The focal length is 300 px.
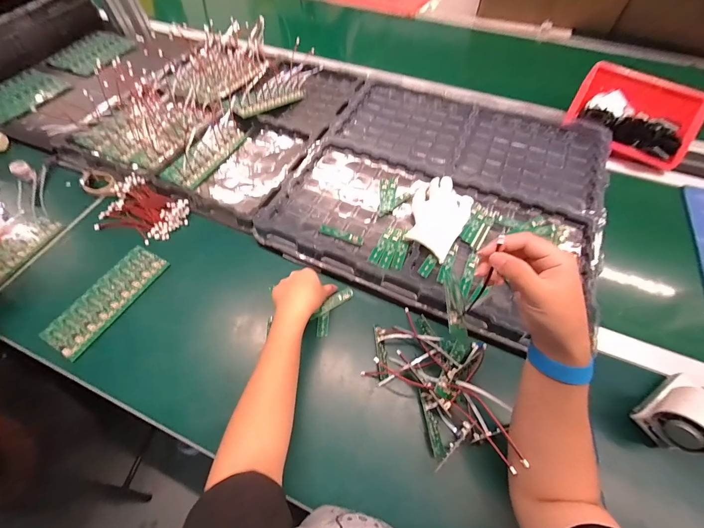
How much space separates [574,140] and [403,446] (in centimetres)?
71.6

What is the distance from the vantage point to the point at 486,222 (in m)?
0.55

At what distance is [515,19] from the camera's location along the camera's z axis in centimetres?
101.9

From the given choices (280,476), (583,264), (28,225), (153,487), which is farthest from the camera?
(153,487)

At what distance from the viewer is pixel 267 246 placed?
1.794 feet

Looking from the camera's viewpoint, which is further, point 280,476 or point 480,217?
point 480,217

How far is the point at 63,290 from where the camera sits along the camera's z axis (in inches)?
21.94

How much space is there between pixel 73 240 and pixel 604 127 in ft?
3.73

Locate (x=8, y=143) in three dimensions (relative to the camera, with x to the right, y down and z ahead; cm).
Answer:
(-80.4, -28.3, 70.8)

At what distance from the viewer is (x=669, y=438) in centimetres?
36.4

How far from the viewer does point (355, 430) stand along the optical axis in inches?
16.75

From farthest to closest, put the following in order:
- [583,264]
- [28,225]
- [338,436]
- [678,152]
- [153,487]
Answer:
[153,487]
[678,152]
[28,225]
[583,264]
[338,436]

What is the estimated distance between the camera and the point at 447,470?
0.38 meters

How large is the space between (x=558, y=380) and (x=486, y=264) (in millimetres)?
128

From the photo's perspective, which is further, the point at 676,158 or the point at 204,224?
the point at 676,158

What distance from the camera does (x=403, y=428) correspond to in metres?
0.42

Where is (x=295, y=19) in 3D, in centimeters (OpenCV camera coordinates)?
(-23.1, -100.8, 124.6)

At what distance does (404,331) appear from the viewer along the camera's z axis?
47.6 centimetres

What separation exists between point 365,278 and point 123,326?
0.40m

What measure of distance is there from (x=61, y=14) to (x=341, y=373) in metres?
1.33

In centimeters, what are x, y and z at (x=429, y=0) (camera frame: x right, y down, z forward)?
(29.1, -99.0, 113.6)

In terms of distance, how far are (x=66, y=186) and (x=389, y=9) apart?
4.085 feet
